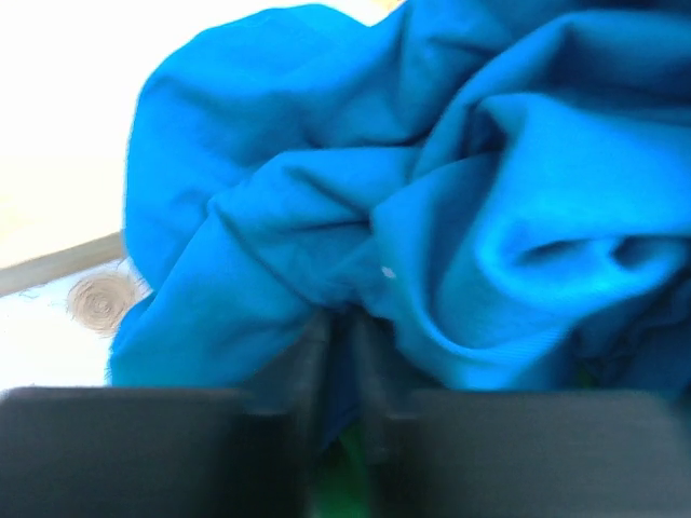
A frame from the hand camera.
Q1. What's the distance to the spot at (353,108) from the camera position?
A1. 0.139m

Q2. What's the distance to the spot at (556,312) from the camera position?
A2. 0.071m

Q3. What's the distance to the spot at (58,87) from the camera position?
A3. 0.248m

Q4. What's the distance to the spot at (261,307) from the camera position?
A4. 0.130m

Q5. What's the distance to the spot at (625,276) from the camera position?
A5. 0.071m

